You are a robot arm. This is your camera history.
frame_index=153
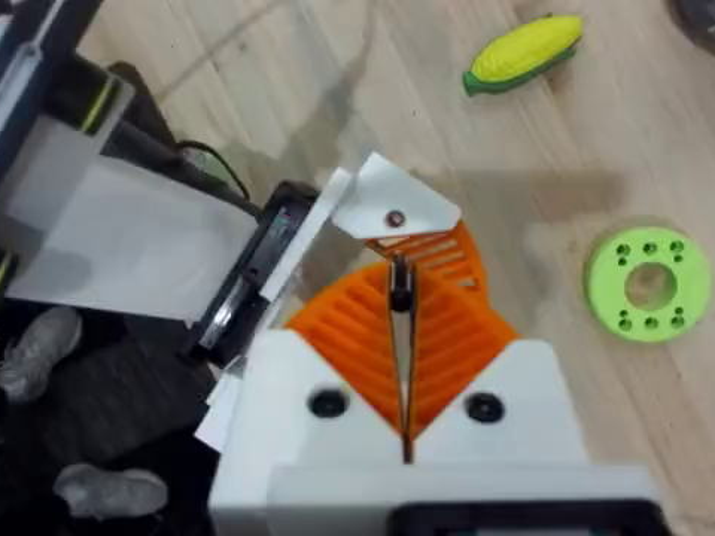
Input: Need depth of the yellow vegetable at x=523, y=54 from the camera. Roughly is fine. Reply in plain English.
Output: Maybe 376 mm.
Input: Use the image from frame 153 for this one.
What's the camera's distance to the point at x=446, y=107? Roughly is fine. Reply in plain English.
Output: 420 mm from the camera.
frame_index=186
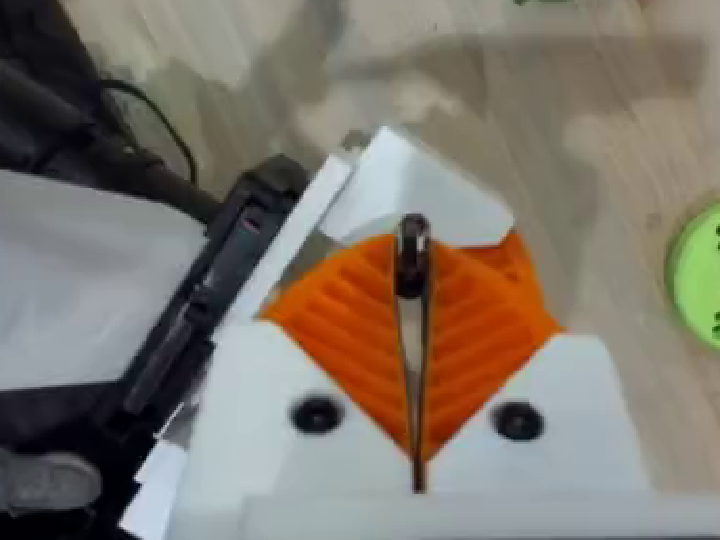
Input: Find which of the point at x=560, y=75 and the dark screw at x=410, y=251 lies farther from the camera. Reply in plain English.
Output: My answer is the point at x=560, y=75.
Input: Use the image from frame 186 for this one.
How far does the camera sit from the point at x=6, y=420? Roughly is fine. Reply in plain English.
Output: 1583 mm.
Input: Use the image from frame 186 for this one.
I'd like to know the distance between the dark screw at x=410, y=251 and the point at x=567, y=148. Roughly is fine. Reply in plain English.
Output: Just about 243 mm.
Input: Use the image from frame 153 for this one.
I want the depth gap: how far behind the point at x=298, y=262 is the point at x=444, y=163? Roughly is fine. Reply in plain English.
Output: Just about 169 mm.
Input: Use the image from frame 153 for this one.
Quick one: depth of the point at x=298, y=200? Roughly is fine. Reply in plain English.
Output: It's 255 mm away.
